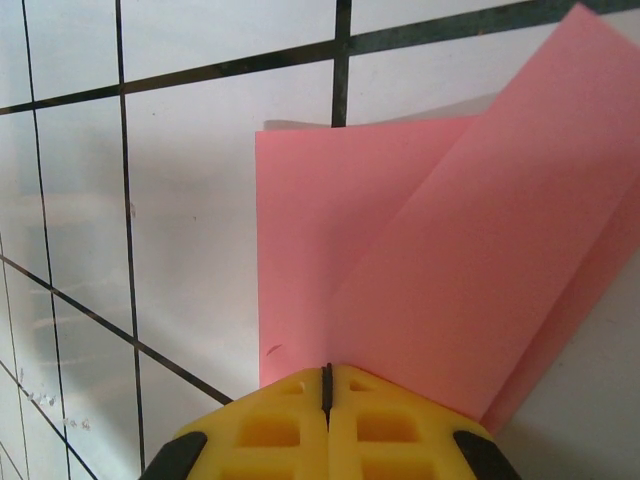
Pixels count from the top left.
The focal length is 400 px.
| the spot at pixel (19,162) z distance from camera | 0.23 metres. |
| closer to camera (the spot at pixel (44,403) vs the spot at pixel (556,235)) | The spot at pixel (556,235). |
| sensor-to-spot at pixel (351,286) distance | 0.09 metres. |
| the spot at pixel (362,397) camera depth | 0.07 metres. |
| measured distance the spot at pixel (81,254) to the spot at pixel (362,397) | 0.17 metres. |
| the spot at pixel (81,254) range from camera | 0.19 metres. |
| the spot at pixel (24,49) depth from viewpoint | 0.20 metres. |
